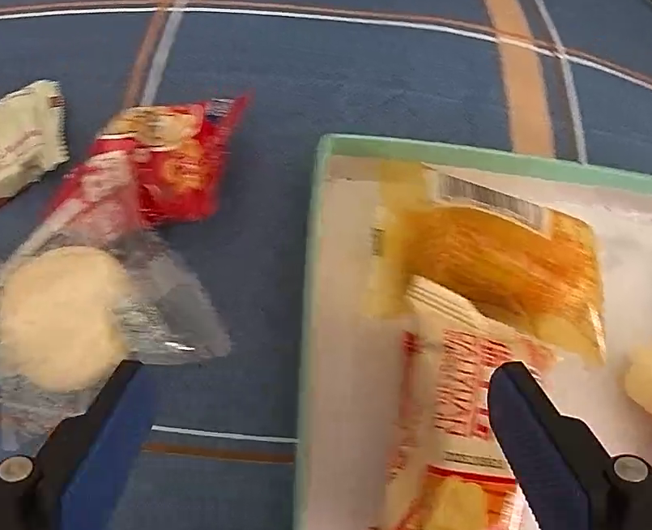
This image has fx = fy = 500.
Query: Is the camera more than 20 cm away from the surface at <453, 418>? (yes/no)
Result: no
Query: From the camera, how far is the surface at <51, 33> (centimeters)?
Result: around 24 cm
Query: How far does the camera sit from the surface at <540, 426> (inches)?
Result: around 3 in
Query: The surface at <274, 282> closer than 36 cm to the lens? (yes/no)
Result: yes
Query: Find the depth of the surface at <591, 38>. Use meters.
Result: around 0.28 m
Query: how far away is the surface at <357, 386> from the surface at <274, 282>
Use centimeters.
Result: around 5 cm
